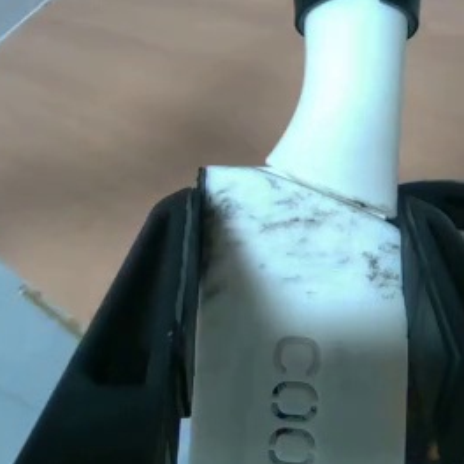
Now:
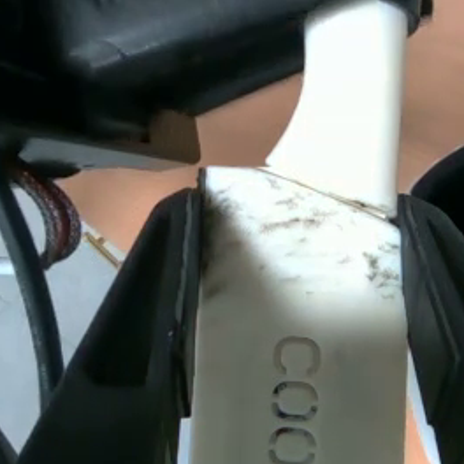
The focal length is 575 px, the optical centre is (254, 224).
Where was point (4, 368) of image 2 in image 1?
out of view
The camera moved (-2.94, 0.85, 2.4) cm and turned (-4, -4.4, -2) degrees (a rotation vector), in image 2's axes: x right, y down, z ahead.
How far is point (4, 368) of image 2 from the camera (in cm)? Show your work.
Match in image 1: out of view, so can't triangulate
Depth by eye ≈ 131.7 cm
